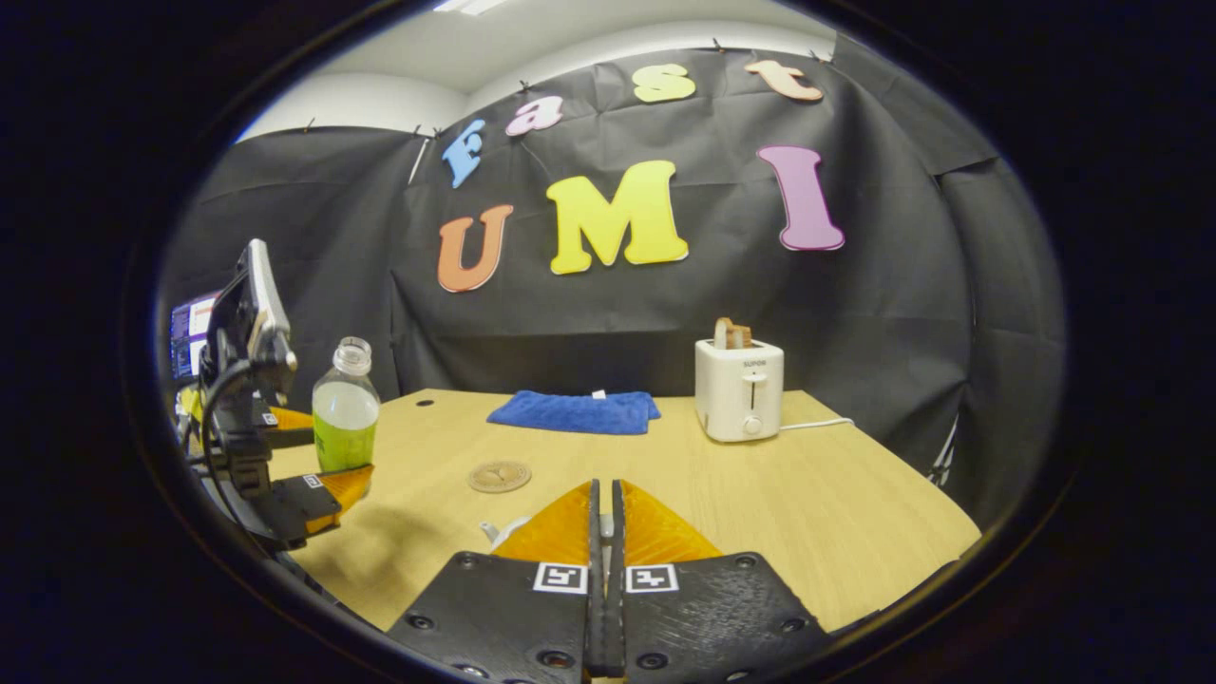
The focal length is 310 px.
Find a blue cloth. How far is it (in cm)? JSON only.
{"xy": [575, 412], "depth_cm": 66.4}
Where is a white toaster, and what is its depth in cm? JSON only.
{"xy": [740, 388], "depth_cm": 44.4}
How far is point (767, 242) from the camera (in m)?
0.575
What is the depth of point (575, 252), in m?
0.781
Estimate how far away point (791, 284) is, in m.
0.585
